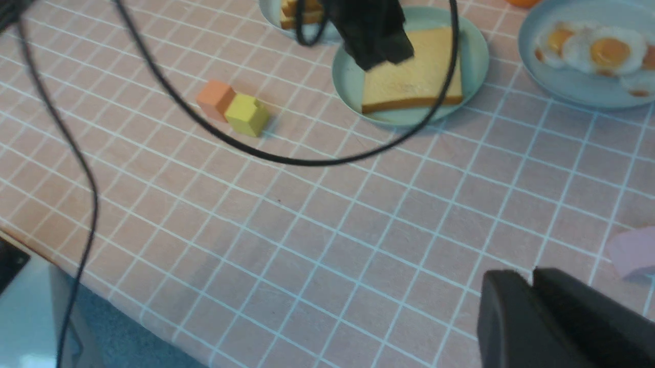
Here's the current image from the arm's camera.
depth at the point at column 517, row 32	0.58 metres
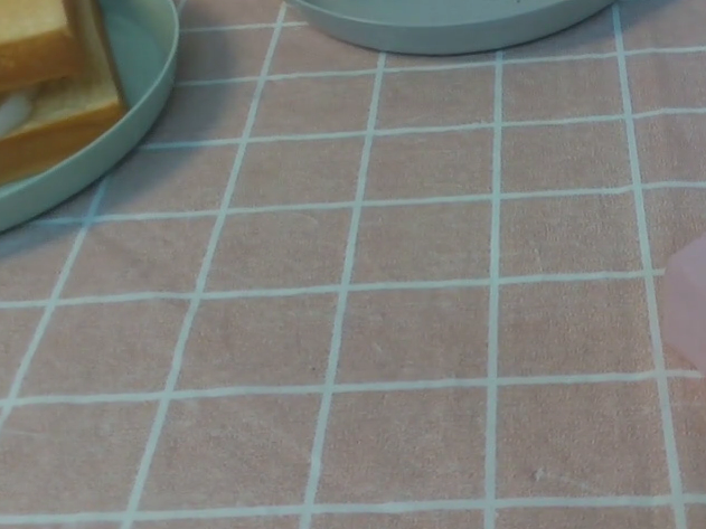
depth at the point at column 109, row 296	0.35 metres
